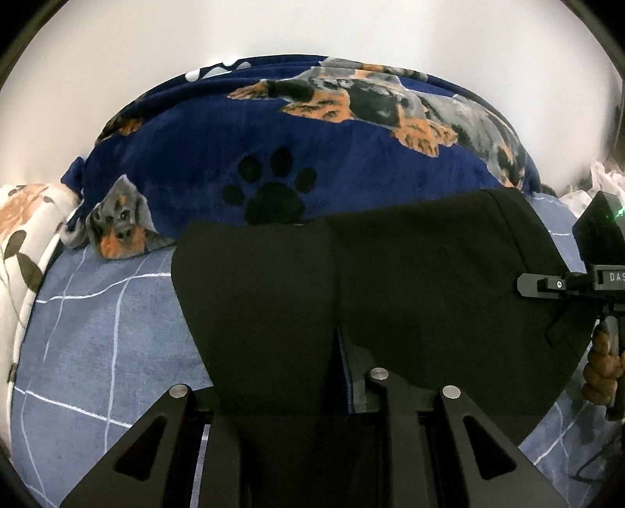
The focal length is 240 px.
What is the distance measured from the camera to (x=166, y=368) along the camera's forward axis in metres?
0.133

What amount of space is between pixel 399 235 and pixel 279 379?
0.406 feet

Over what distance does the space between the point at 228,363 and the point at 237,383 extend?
11 millimetres

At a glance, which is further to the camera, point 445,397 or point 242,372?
point 242,372

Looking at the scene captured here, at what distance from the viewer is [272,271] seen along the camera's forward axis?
0.125 m

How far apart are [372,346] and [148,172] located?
22.5 centimetres

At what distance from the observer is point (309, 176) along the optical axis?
19.0 cm

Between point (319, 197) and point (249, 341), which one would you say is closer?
point (249, 341)

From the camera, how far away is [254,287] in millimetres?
117

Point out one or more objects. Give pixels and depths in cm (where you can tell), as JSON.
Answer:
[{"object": "black pants", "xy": [391, 281], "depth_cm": 14.4}, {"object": "navy blanket", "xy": [313, 136], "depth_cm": 18.2}, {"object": "bed", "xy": [98, 332]}, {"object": "floral pillow", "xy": [24, 234]}]

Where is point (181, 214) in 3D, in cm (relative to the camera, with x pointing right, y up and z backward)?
(-11.4, 4.3, -18.2)

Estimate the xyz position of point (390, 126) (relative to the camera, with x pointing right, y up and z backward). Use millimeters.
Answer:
(74, 131, -193)

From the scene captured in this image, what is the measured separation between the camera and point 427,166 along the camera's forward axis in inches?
7.92

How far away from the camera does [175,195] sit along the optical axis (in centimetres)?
17.5

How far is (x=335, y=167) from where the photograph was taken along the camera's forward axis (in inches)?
7.49

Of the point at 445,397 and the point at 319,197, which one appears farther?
the point at 319,197

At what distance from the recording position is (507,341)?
0.391 ft

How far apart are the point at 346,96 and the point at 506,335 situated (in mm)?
248
